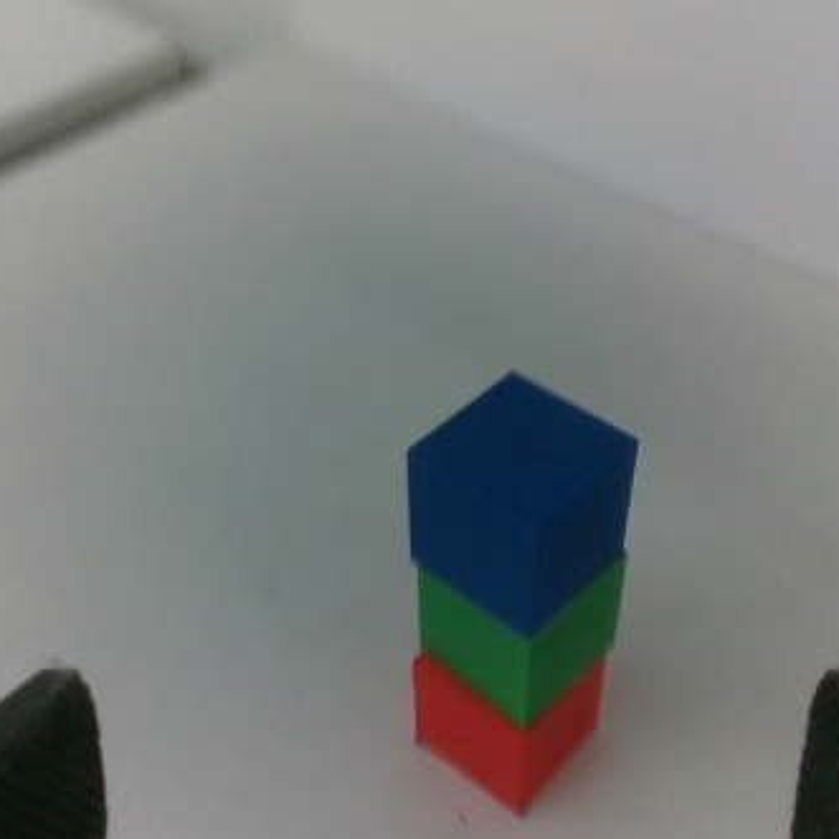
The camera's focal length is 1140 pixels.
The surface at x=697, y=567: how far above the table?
It's 0.0 centimeters up.

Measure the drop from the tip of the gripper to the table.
I'd estimate 27.8 centimeters.

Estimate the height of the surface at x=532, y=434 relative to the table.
It's 14.6 centimeters up.

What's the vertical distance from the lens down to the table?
It's 38.4 centimeters up.

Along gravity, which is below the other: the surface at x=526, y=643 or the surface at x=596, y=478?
The surface at x=526, y=643 is lower.

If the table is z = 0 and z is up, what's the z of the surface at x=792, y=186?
It's 4.6 centimeters up.

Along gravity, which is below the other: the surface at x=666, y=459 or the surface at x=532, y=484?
The surface at x=666, y=459 is lower.

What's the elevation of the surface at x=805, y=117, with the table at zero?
Its height is 8.6 centimeters.

